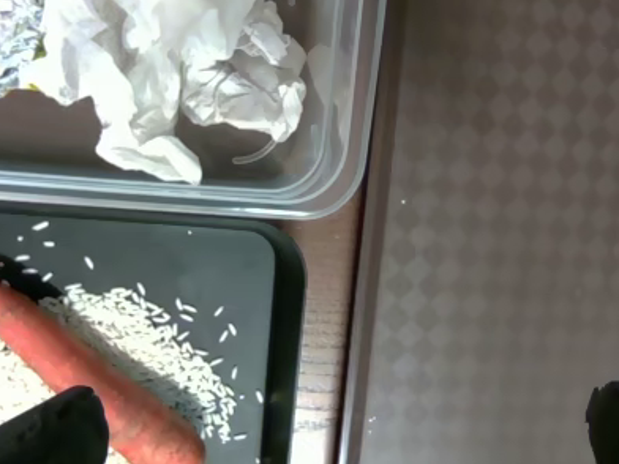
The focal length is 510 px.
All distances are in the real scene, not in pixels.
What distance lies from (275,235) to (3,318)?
12.1cm

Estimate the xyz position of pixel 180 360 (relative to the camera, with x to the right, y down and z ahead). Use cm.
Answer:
(-6.2, 6.3, 25.4)

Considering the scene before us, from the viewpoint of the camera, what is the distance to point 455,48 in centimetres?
25.5

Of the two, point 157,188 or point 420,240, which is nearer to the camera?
point 157,188

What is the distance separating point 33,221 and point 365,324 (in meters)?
0.16

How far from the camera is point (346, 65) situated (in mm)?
158

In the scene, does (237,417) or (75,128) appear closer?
(75,128)

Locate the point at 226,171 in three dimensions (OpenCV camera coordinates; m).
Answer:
(-0.039, -0.029, 0.248)

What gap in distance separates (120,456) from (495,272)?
212 millimetres

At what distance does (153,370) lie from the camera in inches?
9.96

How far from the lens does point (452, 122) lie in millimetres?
260

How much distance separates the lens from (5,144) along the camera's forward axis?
0.764 ft

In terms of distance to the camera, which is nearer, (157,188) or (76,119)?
(157,188)

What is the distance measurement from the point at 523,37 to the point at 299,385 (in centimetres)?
21.5

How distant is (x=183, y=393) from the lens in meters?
0.26

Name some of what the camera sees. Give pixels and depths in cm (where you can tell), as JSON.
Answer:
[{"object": "orange carrot", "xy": [79, 376]}, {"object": "black tray", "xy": [269, 294], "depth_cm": 25.7}, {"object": "brown serving tray", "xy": [592, 183], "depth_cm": 27.5}, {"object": "clear tub", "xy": [343, 120]}]

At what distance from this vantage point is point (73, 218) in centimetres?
24.0

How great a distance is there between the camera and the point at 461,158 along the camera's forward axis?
26.3cm
